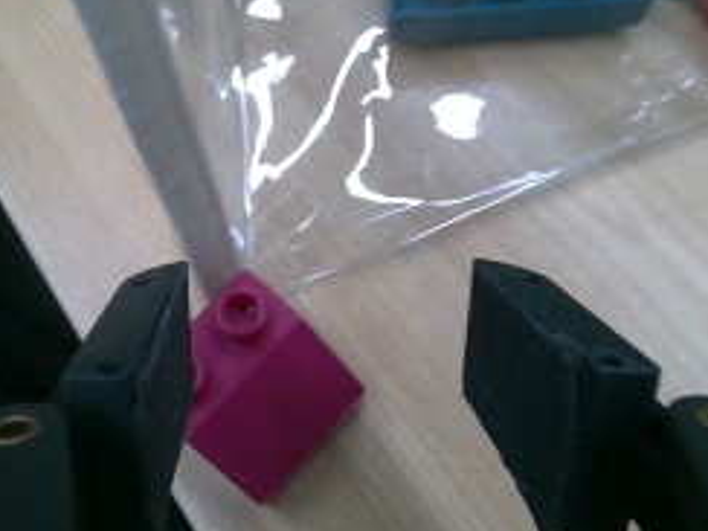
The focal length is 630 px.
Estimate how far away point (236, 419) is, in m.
0.119
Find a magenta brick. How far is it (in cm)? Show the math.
Position in the image: (277, 387)
Edges: (196, 449), (308, 328)
Size in the image = √((308 - 196)² + (449 - 328)²) = 165 px
Actual size ≈ 3.1 cm
Distance from the camera = focal length · actual size / size in the image = 630 · 3.1 / 165 = 11.8 cm
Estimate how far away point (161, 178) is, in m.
0.096
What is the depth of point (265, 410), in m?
0.121
